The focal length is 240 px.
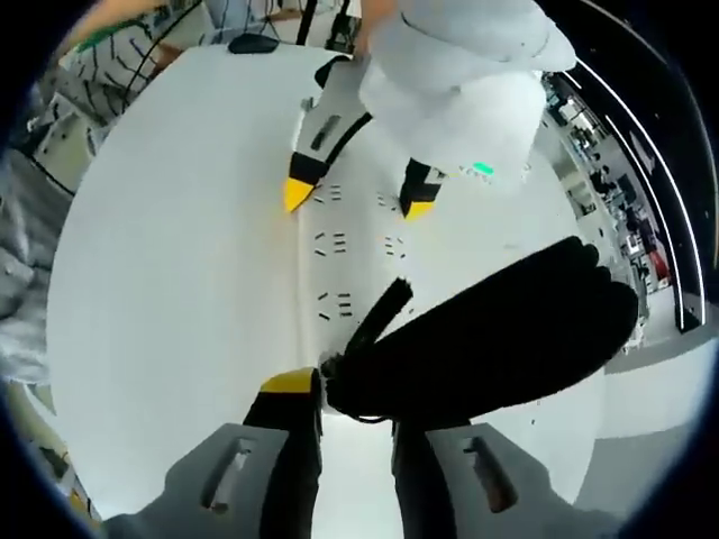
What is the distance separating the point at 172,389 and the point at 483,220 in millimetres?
388

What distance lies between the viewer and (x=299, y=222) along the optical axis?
0.193 meters

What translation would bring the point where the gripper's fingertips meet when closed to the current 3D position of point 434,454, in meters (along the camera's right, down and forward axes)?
(0.010, -0.003, -0.079)

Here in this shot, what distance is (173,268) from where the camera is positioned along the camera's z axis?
0.484ft

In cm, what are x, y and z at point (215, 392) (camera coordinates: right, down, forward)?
(-10.3, 9.0, 13.3)

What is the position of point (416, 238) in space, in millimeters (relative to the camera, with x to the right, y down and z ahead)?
(59, -30, 234)

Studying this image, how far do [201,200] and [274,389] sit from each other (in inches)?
6.83

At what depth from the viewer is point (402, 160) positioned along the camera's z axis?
0.266 meters

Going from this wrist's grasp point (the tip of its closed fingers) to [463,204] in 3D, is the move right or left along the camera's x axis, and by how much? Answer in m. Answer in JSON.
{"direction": "right", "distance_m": 0.128}

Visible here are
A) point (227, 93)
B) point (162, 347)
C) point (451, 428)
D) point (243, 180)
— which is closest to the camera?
point (451, 428)

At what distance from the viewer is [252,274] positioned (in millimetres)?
170

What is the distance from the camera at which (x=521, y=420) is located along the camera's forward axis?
0.215 metres

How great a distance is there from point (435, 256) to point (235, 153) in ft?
0.759

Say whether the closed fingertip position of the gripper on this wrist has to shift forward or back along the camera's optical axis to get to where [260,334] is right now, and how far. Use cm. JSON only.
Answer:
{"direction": "forward", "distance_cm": 3.2}

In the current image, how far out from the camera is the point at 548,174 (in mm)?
540

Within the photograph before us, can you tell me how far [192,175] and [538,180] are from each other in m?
0.716

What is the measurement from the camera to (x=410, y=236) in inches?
9.15

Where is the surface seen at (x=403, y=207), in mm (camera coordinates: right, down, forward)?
(44, -58, 217)

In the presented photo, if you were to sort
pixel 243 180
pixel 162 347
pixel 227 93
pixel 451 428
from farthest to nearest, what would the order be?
pixel 227 93 → pixel 243 180 → pixel 162 347 → pixel 451 428

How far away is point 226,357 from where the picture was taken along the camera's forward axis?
0.145m

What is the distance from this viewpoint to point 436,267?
0.232 metres

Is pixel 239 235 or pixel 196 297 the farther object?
pixel 239 235

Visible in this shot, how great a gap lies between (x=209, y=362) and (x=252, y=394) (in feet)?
0.129

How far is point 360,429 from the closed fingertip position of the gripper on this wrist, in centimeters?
8.0

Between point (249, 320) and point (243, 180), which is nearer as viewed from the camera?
point (249, 320)

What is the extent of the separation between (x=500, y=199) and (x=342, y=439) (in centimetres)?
39.4

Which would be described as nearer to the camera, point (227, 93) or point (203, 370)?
point (203, 370)
